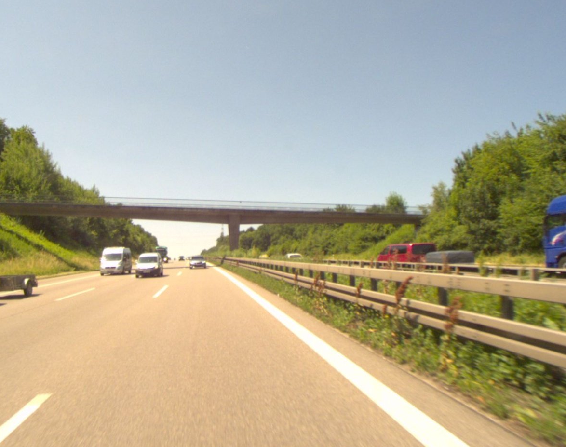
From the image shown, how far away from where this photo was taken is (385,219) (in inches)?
2489

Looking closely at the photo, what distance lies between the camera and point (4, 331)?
9165mm

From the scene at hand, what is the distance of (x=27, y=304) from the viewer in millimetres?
14668

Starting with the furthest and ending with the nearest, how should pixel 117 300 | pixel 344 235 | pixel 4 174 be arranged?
pixel 344 235 > pixel 4 174 > pixel 117 300

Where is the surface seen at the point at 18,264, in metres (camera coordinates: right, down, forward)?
(-23.88, 3.55, 35.42)

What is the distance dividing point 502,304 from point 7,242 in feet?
153

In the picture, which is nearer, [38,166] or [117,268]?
[117,268]

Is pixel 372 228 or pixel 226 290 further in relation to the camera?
pixel 372 228

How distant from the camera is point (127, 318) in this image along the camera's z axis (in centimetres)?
1101

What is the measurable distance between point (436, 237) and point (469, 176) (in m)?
7.10

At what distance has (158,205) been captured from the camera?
52.7 m

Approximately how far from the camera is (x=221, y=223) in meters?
58.1

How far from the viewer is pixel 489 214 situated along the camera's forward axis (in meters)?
44.4

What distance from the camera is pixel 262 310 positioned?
12.4m

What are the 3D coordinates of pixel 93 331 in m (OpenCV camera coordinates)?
(-4.33, 2.43, 9.14)

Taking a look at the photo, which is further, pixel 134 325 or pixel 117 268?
pixel 117 268

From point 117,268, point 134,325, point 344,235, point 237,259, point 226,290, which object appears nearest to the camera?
point 134,325

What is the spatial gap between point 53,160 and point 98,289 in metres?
56.9

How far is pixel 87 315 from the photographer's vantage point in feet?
38.6

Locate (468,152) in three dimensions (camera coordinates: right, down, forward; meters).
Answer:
(18.80, -7.31, 52.04)

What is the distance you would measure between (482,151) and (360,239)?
26506mm

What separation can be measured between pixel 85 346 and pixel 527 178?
147 feet

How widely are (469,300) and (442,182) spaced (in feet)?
184
